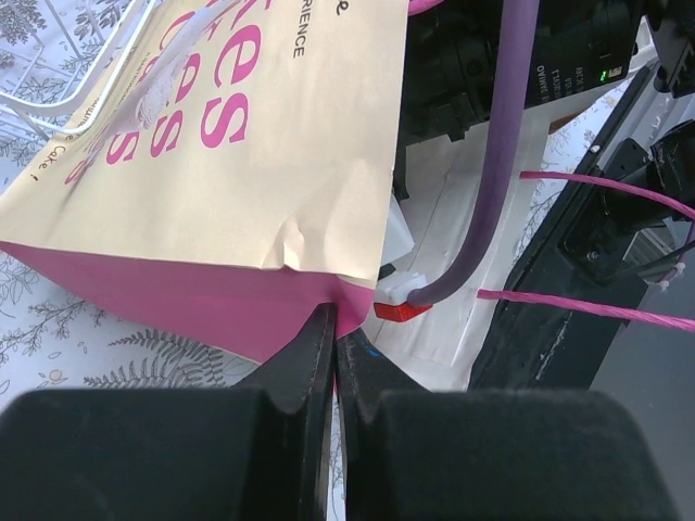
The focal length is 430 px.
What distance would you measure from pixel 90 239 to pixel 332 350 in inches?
4.88

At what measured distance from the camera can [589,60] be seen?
163 mm

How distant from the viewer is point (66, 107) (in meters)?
0.239

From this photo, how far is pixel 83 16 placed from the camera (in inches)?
14.71

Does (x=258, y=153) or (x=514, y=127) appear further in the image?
(x=258, y=153)

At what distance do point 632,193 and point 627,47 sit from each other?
35.9 cm

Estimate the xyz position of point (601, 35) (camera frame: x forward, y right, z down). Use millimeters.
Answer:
(155, 96, -84)

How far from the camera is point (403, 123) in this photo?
0.200 meters

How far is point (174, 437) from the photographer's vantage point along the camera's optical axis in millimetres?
31

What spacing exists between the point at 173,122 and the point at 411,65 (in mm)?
102

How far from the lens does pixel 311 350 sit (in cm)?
10.1

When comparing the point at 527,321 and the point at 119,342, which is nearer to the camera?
the point at 119,342

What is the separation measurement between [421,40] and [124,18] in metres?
0.190

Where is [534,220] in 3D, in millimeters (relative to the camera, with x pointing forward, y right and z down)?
(457, 211, -47)

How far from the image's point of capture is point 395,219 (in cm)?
15.8

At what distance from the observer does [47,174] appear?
0.239 meters

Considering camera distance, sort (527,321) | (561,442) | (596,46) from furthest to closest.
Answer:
(527,321) > (596,46) > (561,442)
